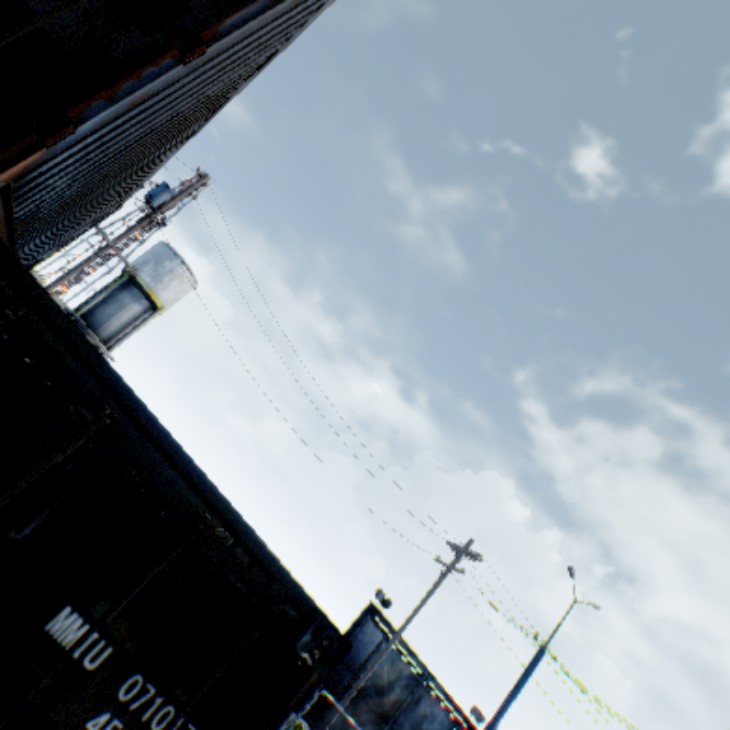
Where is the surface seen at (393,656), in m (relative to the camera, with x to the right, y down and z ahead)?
(1.34, 15.07, 34.03)

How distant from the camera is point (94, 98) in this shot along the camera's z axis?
2.28 meters

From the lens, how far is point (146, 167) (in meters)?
7.49

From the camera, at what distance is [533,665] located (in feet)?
68.1

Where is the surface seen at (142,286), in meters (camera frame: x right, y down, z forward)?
(-14.81, -5.38, 38.45)

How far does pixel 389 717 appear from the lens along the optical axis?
112 feet

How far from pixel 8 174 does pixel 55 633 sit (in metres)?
1.79

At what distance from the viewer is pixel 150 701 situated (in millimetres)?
2549

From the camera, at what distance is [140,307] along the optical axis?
128 feet

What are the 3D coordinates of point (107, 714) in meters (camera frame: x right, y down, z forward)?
(-1.02, 1.34, 2.47)

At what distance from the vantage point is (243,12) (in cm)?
256

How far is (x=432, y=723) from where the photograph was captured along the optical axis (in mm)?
35708

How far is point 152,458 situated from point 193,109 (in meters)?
3.62

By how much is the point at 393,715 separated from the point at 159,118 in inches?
1435

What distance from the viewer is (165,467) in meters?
2.49

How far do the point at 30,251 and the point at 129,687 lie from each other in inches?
283
